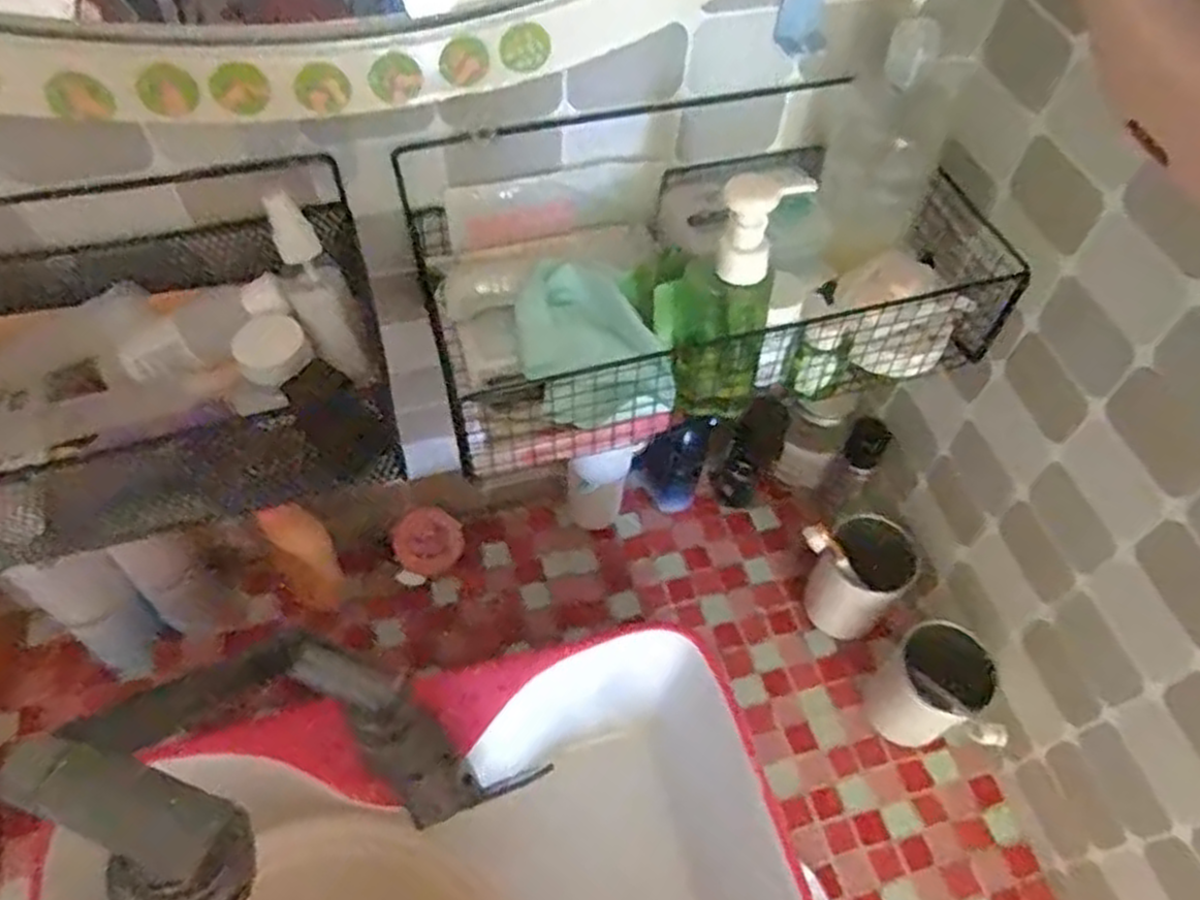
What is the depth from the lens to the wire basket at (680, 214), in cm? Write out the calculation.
Opposite edges: (446, 398), (1029, 266)
Actual span parallel to the image plane ≈ 37.4 cm
Span in the image = sqrt((1029 - 446)^2 + (398 - 266)^2) = 598 px
Focal length ≈ 810 px
Distance from the camera = focal length * actual span / span in the image = 810 * 37.4 / 598 = 50.7 cm
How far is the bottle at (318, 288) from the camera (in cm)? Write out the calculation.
Opposite edges: (264, 194), (368, 384)
Actual span parallel to the image plane ≈ 12.7 cm
Span in the image = sqrt((368 - 264)^2 + (384 - 194)^2) = 217 px
Distance from the camera = focal length * actual span / span in the image = 810 * 12.7 / 217 = 47.4 cm
